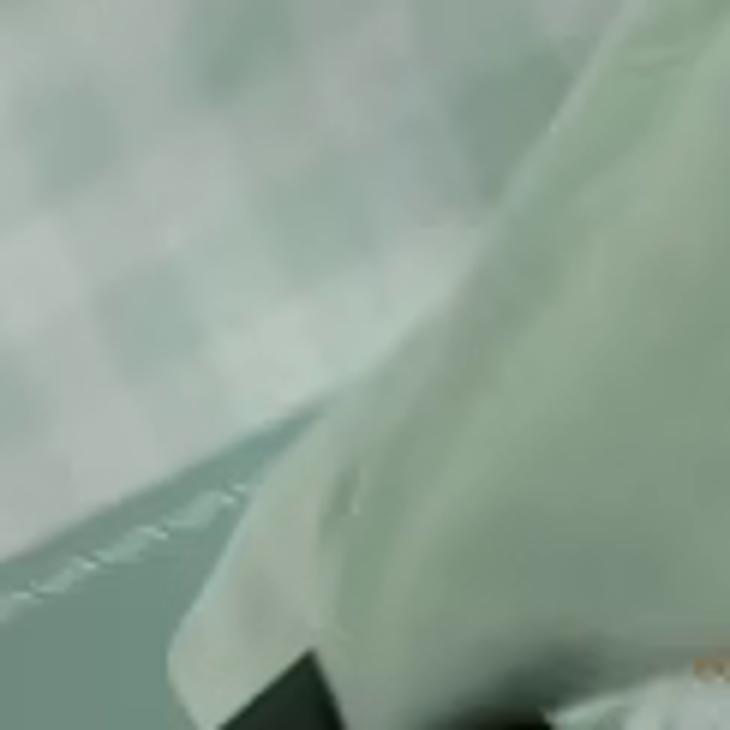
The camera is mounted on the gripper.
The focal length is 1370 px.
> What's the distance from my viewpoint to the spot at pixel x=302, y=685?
About 16.7 cm
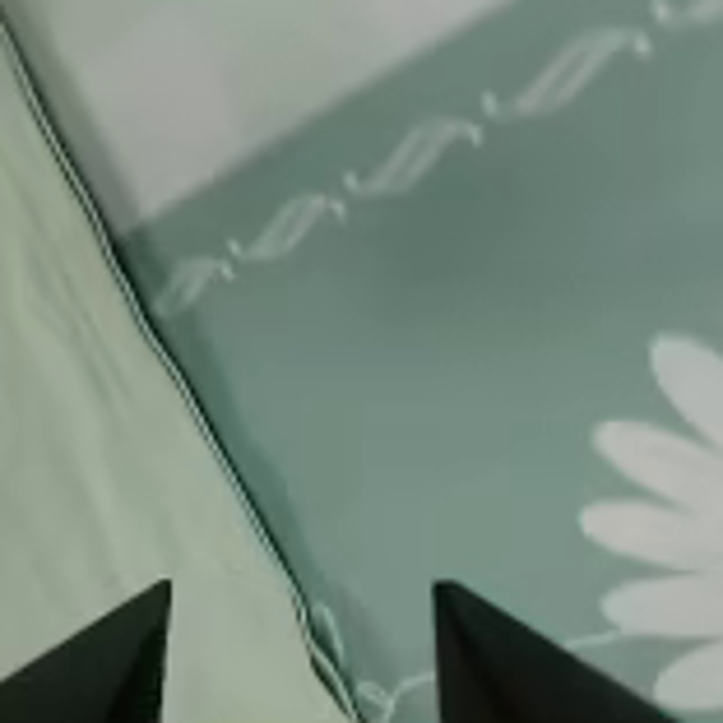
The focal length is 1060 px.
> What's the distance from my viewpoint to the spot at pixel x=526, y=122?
About 22.4 cm
